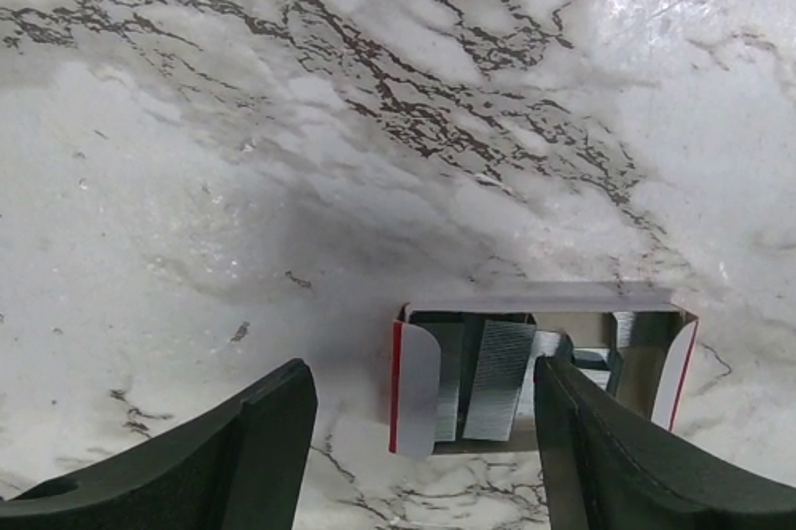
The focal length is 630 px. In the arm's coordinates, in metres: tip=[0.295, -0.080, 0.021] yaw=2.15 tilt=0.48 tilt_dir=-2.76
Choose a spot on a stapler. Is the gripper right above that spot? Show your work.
Stapler: at (499, 378)
Going straight down, the gripper lands at: (423, 370)
Offset right in the picture ≈ 0.018 m
Offset up in the picture ≈ -0.003 m
Picture right, in the arm's axes = (cos(yaw), sin(yaw)) = (cos(2.15), sin(2.15)) = (-0.547, 0.837)
Picture up, in the arm's axes = (-sin(yaw), cos(yaw)) = (-0.837, -0.547)
Move = offset right * picture right + offset up * picture up = 0.018 * (-0.547, 0.837) + (-0.003) * (-0.837, -0.547) = (-0.007, 0.017) m
Goal = tip + move = (0.295, -0.080) + (-0.007, 0.017) = (0.288, -0.063) m
Distance to move = sqrt((-0.007)^2 + 0.017^2) = 0.018 m
Lined up (within 0.02 m)? 0.018 < 0.02, so yes
